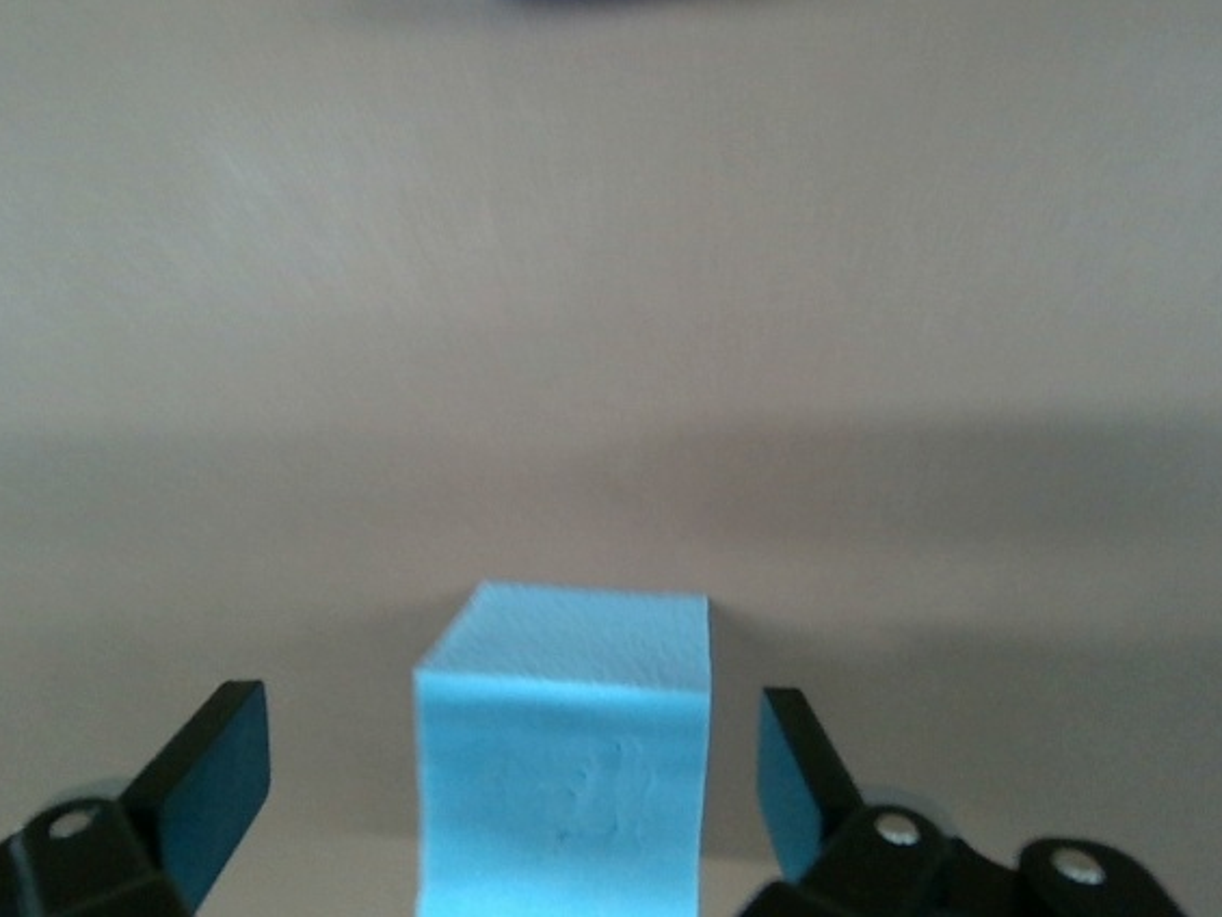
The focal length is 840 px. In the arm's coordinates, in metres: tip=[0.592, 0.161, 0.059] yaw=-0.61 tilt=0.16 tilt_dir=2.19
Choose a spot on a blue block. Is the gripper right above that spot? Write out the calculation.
Blue block: pixel (561, 745)
Where the gripper would land: (524, 700)
Error right in the picture ≈ 0.008 m
Error up in the picture ≈ -0.009 m
Picture right, in the arm's axes = (cos(yaw), sin(yaw)) = (cos(-0.61), sin(-0.61)) = (0.820, -0.573)
Picture up, in the arm's axes = (-sin(yaw), cos(yaw)) = (0.573, 0.820)
Move = error right × picture right + error up × picture up = 0.008 × (0.820, -0.573) + (-0.009) × (0.573, 0.820) = (0.001, -0.012) m
Target = tip + move = (0.592, 0.161) + (0.001, -0.012) = (0.593, 0.149) m
Distance to move = √(0.001² + (-0.012)²) = 0.012 m
Lined up (within 0.02 m)? 0.012 < 0.02, so yes
